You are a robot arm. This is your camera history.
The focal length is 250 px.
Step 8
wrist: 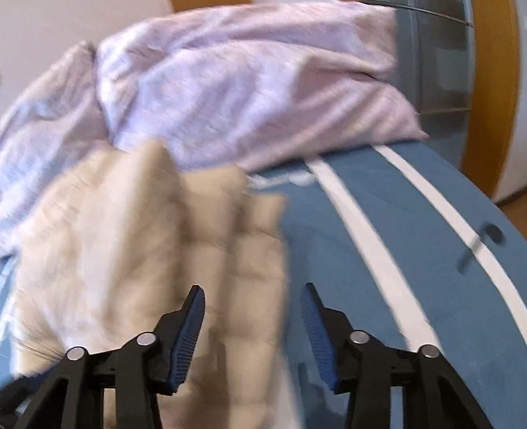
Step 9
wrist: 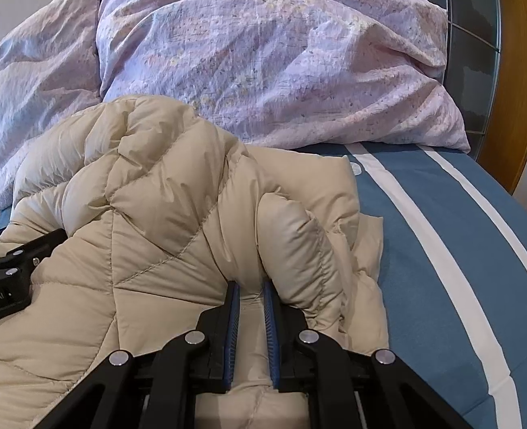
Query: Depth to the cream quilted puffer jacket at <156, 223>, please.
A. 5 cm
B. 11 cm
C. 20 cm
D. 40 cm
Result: B
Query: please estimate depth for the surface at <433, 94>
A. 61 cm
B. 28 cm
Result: B
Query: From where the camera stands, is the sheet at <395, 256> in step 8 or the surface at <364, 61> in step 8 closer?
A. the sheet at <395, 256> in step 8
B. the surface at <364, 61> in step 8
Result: A
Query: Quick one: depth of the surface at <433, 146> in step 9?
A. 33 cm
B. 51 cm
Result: A
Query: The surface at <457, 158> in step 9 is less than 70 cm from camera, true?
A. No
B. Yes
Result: B
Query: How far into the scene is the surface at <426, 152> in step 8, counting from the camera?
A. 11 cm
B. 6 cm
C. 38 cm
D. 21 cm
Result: C
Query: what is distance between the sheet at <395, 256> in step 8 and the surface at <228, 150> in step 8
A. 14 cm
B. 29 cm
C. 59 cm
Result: B
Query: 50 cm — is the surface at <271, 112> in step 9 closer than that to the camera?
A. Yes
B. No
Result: A
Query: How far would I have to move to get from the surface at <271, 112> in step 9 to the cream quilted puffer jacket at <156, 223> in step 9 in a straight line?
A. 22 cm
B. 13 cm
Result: A
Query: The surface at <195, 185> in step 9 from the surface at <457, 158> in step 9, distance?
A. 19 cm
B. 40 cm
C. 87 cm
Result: B
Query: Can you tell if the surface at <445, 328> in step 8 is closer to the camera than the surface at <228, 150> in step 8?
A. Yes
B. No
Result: A
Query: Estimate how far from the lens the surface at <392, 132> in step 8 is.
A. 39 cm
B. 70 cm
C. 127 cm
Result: A
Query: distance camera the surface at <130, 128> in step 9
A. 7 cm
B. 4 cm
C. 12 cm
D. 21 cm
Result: C
